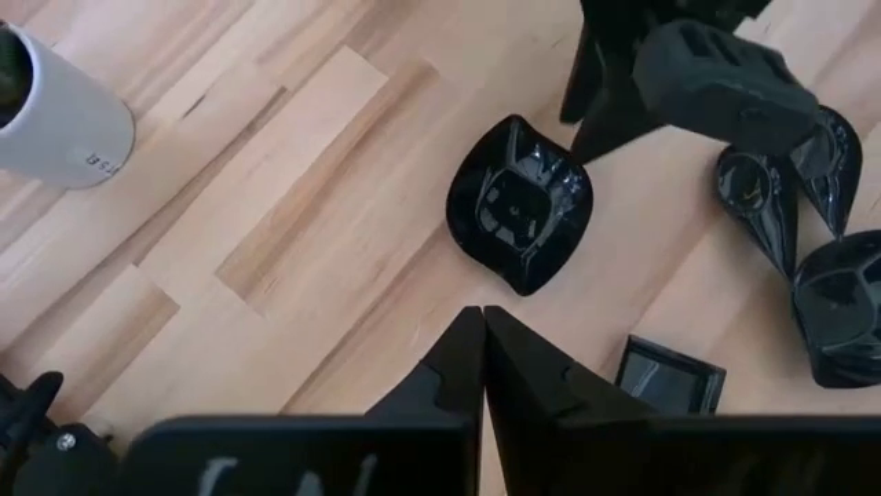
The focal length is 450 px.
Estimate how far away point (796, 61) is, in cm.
31.1
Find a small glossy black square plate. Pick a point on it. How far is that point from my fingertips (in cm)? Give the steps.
Where the fingertips would meet: pixel (485, 330), depth ≈ 11.0 cm
Small glossy black square plate: pixel (665, 378), depth ≈ 27.1 cm
Ahead = object depth - fingertip depth = 27.1 - 11.0 = 16.1 cm
Right of the fingertips ≈ 12.5 cm
Down from the fingertips ≈ 5.8 cm
Distance = √(ahead² + right² + down²) = √(16.1² + 12.5² + 5.8²) = 21.2 cm
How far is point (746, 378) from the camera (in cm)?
28.0
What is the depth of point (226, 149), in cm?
30.1
